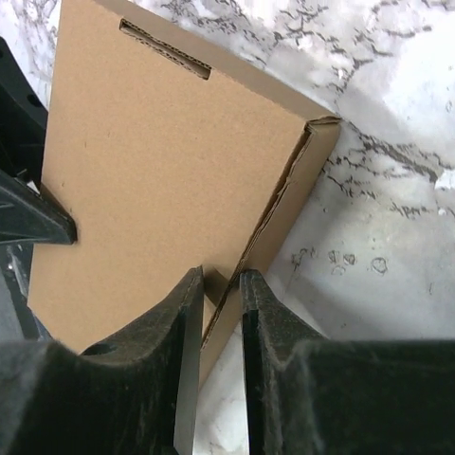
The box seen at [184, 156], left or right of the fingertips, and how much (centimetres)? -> Left by 1.4 centimeters
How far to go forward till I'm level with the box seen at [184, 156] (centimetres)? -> 3.4 centimeters
